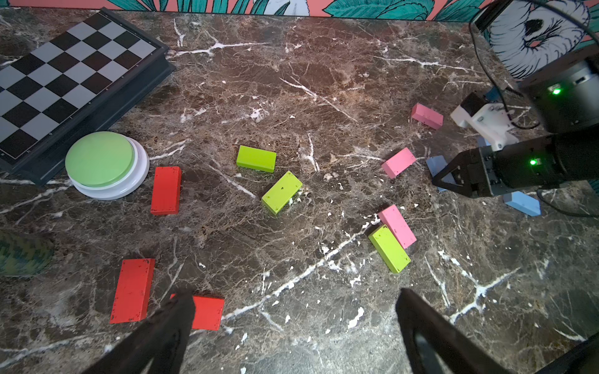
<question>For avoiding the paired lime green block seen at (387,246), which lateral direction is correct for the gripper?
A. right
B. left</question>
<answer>B</answer>
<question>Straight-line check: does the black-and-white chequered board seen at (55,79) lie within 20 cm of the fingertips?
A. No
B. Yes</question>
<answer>A</answer>
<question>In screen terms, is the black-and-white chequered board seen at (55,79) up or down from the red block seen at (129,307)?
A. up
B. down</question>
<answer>A</answer>
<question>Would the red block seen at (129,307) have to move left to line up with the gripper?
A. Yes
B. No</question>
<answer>B</answer>
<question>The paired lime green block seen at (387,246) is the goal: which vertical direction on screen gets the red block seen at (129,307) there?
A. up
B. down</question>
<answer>A</answer>
